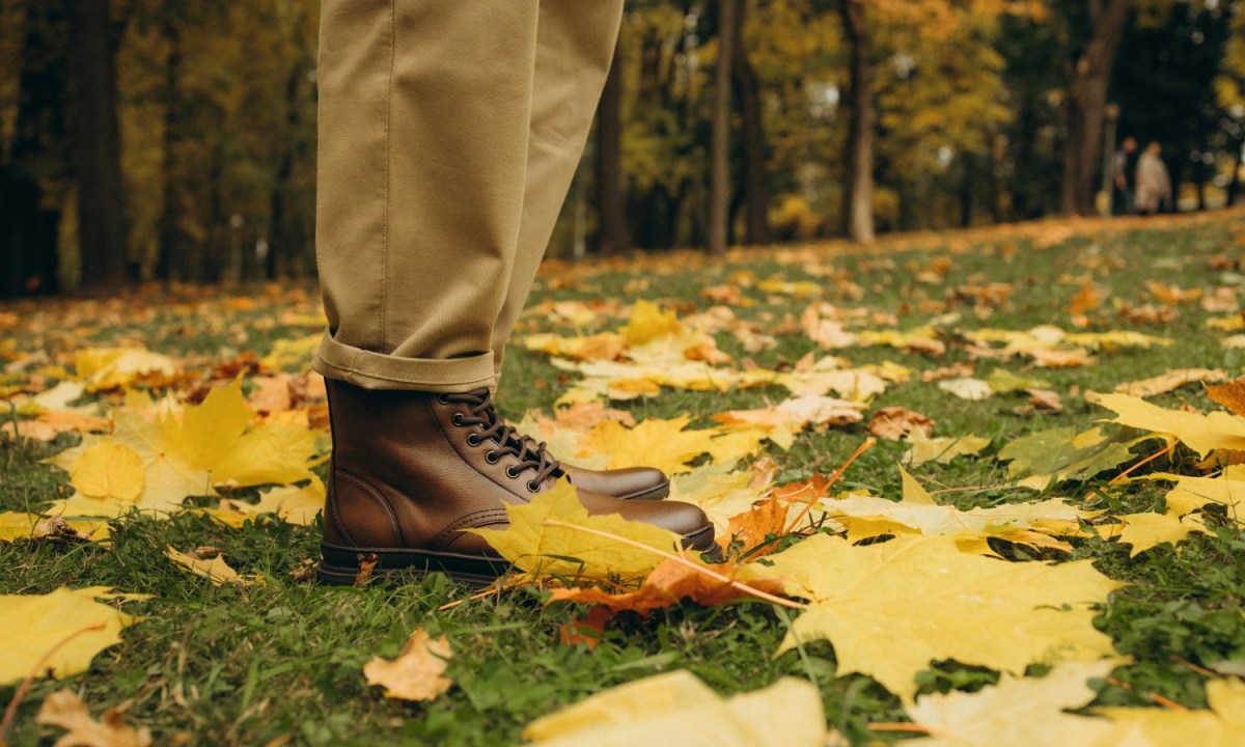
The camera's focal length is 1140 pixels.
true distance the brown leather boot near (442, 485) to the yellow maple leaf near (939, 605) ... 370 mm
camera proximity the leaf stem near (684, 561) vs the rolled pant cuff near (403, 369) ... The leaf stem
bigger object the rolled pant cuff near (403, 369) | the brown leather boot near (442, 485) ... The brown leather boot
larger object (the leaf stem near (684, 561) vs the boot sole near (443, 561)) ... The boot sole
